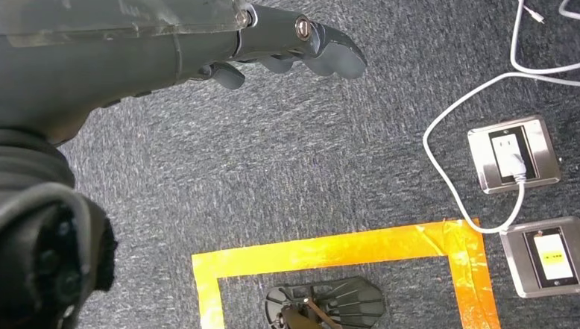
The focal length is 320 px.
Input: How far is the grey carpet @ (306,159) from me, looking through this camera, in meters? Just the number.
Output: 0.611
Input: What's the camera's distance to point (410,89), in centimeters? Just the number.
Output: 56.4
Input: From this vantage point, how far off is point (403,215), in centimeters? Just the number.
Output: 55.9
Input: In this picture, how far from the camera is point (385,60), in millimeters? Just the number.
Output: 576
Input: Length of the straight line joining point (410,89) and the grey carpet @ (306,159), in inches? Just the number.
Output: 8.8
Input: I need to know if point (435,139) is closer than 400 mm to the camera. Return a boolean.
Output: False
